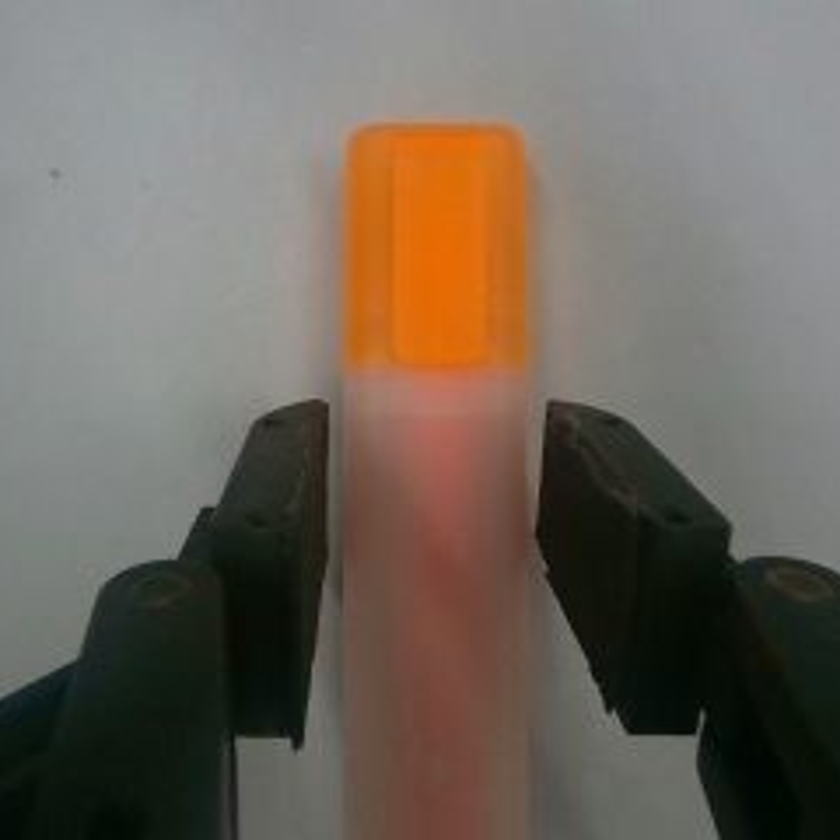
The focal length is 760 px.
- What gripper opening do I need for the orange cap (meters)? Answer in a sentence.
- The orange cap measures 0.025 m across.
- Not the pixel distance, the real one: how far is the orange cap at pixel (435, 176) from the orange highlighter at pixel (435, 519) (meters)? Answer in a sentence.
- The 3D distance between the orange cap at pixel (435, 176) and the orange highlighter at pixel (435, 519) comes to 0.049 m.
